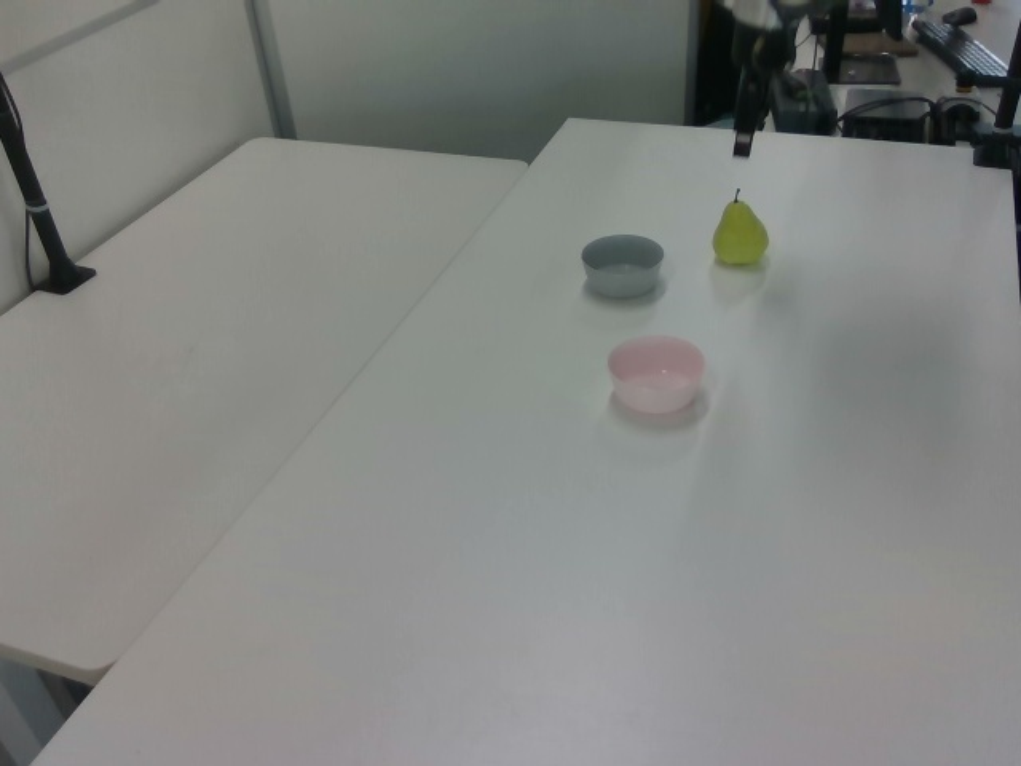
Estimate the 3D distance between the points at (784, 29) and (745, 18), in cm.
5.4
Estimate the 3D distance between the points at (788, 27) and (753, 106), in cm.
10.1
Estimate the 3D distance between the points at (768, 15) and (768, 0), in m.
0.017
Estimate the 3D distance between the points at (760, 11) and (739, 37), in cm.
4.8
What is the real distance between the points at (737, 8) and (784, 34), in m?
0.064
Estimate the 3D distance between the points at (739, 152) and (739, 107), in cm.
6.9
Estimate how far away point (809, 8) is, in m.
1.026
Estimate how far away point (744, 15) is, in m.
1.161
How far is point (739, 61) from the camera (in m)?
1.204
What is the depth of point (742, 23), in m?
1.195
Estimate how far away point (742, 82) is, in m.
1.230
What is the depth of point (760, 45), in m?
1.176
